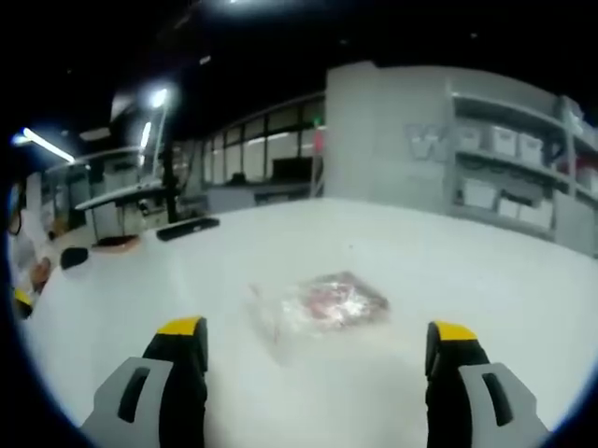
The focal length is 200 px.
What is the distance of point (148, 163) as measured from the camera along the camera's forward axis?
0.39 m

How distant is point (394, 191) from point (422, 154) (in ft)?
2.11

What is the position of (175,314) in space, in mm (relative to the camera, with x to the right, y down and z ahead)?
(-144, 88, 159)

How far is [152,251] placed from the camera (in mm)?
305

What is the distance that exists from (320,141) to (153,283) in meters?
3.01

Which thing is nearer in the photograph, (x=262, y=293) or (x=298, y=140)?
(x=262, y=293)

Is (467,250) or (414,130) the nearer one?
(467,250)

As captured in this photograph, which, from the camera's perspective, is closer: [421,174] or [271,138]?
[421,174]

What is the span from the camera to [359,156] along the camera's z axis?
2.58 metres

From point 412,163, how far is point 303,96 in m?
2.29

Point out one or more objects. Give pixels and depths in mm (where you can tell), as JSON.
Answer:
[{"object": "resealable bag", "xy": [322, 305], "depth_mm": 201}, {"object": "white table", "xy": [486, 280]}]

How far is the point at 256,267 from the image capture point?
283 millimetres

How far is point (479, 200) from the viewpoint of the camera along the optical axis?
1.57 metres

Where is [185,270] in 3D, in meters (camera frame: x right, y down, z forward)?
(-0.191, 0.059, 0.253)

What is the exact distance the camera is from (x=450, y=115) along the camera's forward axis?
1.59 metres

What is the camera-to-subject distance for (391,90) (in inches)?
84.11

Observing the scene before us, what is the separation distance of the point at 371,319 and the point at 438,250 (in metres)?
0.28

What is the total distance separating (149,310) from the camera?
0.501 feet
